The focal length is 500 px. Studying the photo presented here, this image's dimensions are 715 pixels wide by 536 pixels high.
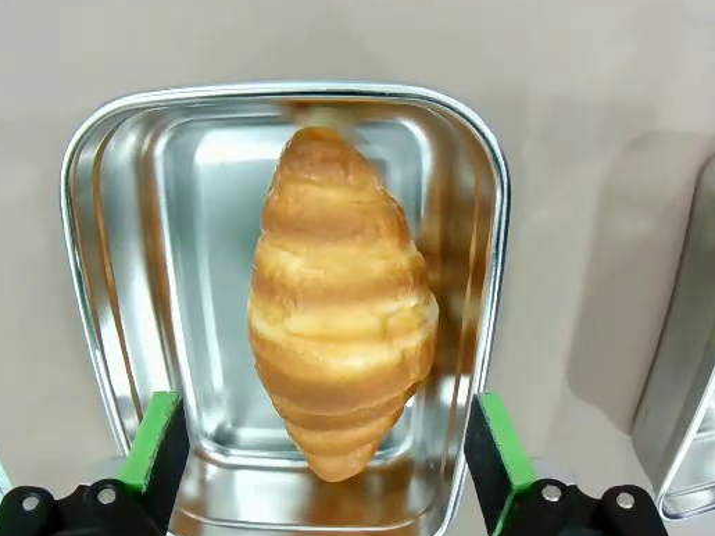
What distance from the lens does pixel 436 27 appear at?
0.17 m

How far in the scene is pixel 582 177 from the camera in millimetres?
186

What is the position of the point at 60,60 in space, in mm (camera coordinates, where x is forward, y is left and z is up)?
(163, 117, 83)

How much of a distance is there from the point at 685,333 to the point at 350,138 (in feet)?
0.55

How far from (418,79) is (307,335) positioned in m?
0.10

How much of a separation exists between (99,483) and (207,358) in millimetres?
121

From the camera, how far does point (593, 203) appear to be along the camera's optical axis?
0.19 m

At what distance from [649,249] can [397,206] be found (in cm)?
12.1

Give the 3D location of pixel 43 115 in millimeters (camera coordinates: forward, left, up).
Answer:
(171, 128, 63)

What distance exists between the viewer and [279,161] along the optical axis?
0.16 m

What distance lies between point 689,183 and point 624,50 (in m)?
0.07

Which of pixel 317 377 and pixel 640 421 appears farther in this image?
pixel 640 421

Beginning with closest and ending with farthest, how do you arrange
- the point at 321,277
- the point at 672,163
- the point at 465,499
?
the point at 321,277 < the point at 672,163 < the point at 465,499

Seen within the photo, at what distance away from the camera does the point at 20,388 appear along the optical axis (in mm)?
223

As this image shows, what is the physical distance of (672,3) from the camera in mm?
157

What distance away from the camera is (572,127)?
179mm

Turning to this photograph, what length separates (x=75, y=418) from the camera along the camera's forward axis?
231 mm

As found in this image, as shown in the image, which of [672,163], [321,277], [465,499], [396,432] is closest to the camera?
[321,277]

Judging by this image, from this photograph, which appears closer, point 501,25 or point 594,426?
point 501,25

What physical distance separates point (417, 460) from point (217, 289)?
117mm

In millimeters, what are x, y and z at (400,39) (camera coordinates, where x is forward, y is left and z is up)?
(166, -16, 81)

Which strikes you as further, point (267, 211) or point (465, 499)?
point (465, 499)

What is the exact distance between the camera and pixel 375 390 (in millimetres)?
167
